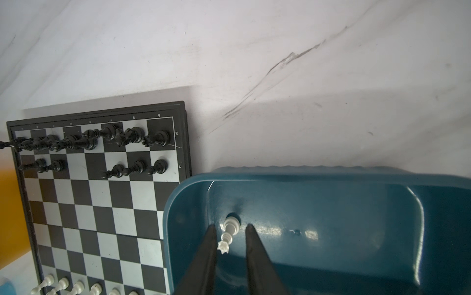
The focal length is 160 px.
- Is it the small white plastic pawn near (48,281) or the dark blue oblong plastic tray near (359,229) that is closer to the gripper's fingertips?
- The dark blue oblong plastic tray
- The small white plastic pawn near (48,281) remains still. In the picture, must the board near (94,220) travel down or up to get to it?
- Down
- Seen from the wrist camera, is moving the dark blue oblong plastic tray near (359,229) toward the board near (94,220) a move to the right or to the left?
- Left
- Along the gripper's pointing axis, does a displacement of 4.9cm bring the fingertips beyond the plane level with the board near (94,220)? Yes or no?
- No
